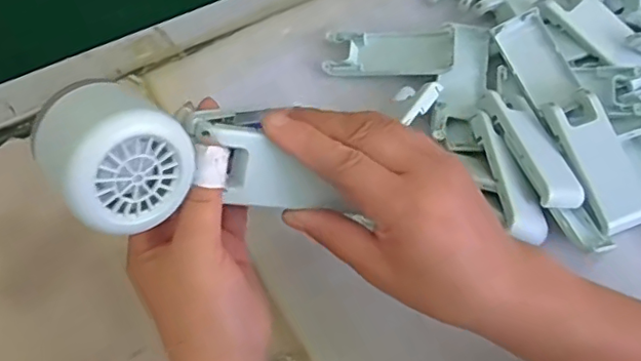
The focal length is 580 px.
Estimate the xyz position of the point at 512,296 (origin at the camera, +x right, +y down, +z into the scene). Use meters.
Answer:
(0.090, 0.055, 0.281)

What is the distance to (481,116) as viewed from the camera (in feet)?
1.43

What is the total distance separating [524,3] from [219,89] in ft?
0.85

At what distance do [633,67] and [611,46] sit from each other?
0.02 m

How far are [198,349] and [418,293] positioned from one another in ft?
0.35

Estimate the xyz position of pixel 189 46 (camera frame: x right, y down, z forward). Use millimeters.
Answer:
(-113, -114, 493)

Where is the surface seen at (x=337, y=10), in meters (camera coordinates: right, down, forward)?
(0.015, -0.148, 0.510)

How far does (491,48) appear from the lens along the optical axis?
469 millimetres

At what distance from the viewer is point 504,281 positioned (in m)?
0.28

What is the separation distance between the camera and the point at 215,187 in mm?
271

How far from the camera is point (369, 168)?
26.6 centimetres

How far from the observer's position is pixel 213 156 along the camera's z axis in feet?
0.88

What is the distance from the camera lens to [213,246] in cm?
27.0

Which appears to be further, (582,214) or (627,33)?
(627,33)

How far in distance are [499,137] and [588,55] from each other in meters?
0.11

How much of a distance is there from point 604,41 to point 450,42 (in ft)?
0.39

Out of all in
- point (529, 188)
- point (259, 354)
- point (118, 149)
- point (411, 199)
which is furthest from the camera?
point (529, 188)

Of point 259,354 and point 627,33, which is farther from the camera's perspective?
point 627,33

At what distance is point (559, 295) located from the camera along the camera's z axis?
29.1 centimetres

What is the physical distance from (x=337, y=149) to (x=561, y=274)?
0.13 meters

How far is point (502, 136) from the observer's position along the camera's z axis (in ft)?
1.40

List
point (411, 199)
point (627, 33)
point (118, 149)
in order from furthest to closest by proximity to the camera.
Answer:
point (627, 33)
point (411, 199)
point (118, 149)
